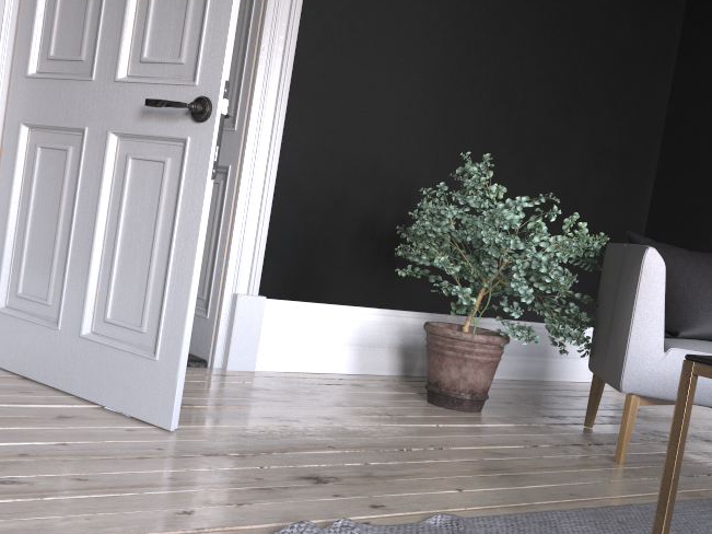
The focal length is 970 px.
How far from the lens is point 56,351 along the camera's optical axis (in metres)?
3.26

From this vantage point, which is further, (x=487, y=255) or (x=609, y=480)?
(x=487, y=255)

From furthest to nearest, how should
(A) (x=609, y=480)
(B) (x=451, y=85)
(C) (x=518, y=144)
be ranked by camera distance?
1. (C) (x=518, y=144)
2. (B) (x=451, y=85)
3. (A) (x=609, y=480)

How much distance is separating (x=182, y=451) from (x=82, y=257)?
0.84 metres

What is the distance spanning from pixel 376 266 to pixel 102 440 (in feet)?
7.42

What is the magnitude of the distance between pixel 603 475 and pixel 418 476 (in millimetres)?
795

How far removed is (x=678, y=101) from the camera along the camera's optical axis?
237 inches

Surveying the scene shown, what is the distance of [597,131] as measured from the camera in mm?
5687

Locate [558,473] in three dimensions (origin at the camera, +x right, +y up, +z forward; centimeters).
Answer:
(67, -69, 329)

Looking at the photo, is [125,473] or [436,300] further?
[436,300]

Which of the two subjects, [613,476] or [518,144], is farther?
[518,144]

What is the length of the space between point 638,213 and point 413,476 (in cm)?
361

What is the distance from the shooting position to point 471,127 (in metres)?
5.04

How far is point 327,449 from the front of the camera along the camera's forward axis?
3074mm

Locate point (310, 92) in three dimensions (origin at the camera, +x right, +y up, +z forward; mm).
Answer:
(-208, 783, 4367)

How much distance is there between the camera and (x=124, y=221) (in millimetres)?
3127

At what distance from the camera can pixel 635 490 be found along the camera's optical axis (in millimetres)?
3220

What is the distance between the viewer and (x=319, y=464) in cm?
286

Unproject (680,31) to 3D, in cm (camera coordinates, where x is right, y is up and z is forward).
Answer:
(195, 142, 606)

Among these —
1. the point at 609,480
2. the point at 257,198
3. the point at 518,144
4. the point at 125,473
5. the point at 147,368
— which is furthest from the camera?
the point at 518,144

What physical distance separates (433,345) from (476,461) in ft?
3.20

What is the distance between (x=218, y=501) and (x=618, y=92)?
4198mm

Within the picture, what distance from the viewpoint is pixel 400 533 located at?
231 centimetres
